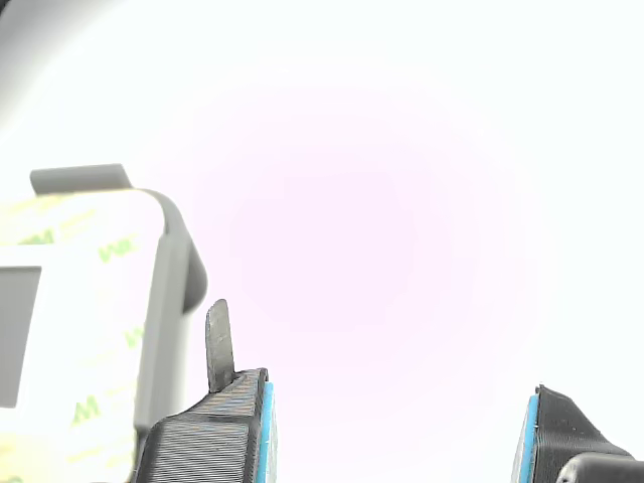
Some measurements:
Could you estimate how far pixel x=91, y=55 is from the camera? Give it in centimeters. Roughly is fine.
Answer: 44 cm, roughly.
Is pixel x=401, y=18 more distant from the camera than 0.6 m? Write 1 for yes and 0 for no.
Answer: 0
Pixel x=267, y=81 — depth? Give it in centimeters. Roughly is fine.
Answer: Around 41 cm.
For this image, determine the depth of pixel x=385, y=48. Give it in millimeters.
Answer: I'd estimate 419 mm.
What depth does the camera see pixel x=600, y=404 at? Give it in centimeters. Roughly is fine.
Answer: Looks like 30 cm.
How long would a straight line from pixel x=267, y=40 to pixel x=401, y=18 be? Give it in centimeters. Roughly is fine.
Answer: My estimate is 9 cm.
